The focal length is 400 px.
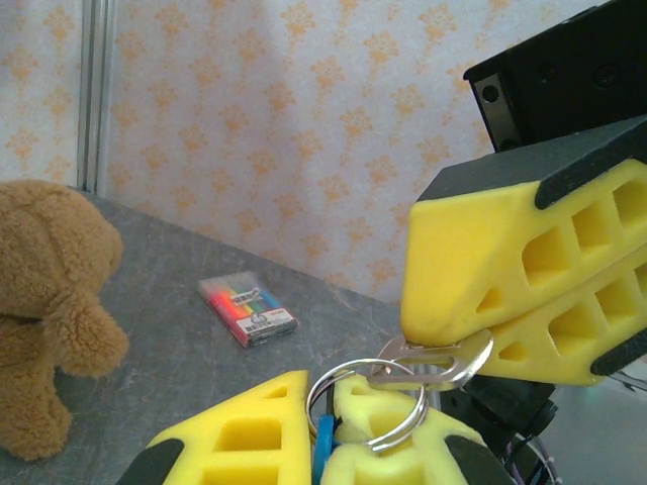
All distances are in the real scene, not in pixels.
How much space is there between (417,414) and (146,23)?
2.649 ft

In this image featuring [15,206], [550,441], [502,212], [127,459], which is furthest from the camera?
[550,441]

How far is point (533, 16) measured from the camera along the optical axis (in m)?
0.584

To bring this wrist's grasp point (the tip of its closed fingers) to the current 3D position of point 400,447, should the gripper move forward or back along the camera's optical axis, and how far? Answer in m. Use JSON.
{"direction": "back", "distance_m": 0.030}

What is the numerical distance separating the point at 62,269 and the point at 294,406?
0.992 ft

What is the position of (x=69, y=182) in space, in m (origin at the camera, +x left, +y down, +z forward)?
(0.496, -0.122, 0.785)

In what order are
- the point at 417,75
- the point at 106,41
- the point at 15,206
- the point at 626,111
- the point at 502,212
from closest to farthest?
the point at 502,212
the point at 626,111
the point at 15,206
the point at 417,75
the point at 106,41

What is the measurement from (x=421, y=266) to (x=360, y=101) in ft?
2.066

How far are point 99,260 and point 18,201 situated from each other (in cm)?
7.1

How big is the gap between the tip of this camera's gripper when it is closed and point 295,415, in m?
0.025

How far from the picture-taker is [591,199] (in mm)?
82

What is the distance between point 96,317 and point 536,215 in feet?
1.075

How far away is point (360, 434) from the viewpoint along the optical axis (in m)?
0.068

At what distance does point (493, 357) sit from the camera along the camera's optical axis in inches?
3.24

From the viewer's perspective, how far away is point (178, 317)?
544 mm

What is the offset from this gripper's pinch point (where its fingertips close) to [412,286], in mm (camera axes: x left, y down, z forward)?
(-21, -24, 1)

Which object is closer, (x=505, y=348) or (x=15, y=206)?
(x=505, y=348)

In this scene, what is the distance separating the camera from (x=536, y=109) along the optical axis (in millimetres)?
122

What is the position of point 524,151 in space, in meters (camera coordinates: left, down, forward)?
(-0.053, -0.024, 0.102)

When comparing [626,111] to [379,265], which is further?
[379,265]

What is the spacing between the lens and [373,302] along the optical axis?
73.3 cm

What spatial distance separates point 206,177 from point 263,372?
1.405 feet

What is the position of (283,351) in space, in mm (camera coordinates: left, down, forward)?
(48, 149, 549)

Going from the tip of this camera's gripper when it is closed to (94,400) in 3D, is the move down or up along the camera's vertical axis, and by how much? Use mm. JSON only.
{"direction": "down", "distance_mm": 126}

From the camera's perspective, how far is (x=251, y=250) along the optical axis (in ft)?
2.693

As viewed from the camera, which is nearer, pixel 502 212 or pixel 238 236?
pixel 502 212

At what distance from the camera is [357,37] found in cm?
63.8
